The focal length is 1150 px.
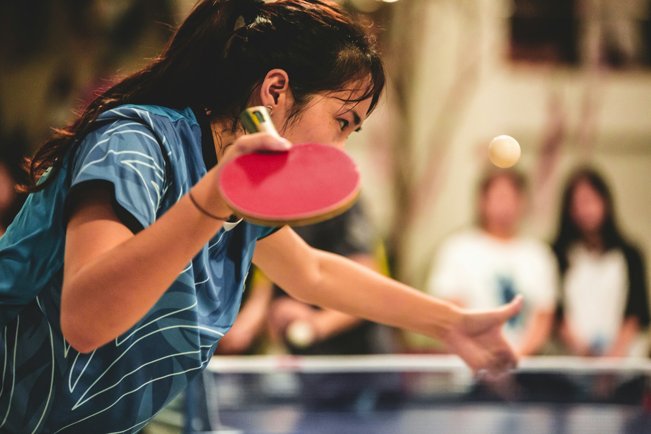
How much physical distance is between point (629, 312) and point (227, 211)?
624cm

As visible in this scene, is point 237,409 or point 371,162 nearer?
point 237,409

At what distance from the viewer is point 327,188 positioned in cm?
167

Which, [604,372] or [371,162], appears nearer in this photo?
[604,372]

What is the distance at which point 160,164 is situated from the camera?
1886 millimetres

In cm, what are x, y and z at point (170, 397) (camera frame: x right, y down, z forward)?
(-31, 37, 234)

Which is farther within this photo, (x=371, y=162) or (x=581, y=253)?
(x=371, y=162)

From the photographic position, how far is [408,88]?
396 inches

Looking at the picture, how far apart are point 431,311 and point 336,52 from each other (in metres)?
0.98

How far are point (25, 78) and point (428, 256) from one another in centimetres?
388

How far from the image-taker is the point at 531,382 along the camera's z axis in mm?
4602

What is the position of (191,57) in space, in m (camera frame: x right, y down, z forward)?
(-0.26, -0.31, 2.24)

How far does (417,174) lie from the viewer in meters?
10.0

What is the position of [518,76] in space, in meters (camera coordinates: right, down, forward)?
(1.67, -1.22, 10.02)

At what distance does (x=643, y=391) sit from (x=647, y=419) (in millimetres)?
298

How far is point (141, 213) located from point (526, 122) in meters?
8.62

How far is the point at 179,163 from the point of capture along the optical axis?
2012 mm

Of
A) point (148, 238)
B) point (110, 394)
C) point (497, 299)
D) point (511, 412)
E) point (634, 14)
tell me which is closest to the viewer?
point (148, 238)

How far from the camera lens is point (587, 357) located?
787 cm

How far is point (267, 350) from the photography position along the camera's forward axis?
9.43 m

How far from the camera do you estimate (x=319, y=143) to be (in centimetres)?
182

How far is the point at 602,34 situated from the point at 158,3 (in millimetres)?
3807

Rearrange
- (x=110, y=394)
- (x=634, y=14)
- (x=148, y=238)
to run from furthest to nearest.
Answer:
(x=634, y=14), (x=110, y=394), (x=148, y=238)
